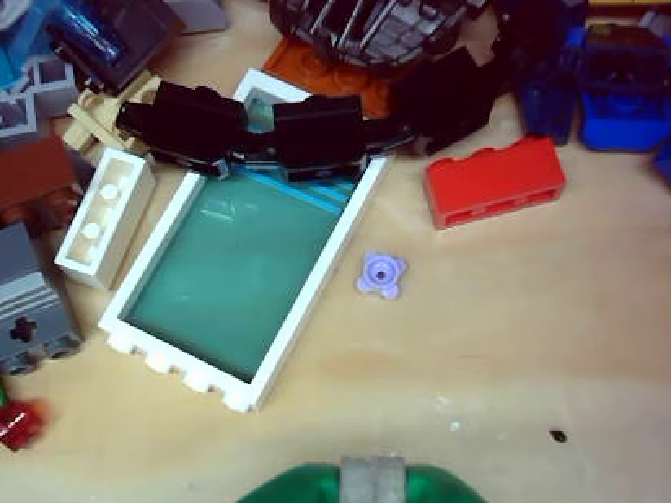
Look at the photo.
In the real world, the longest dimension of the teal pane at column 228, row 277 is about 57 mm.
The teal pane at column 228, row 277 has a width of 40 mm.
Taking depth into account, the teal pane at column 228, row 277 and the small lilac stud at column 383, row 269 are 45 mm apart.
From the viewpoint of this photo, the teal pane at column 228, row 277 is 164 mm away.
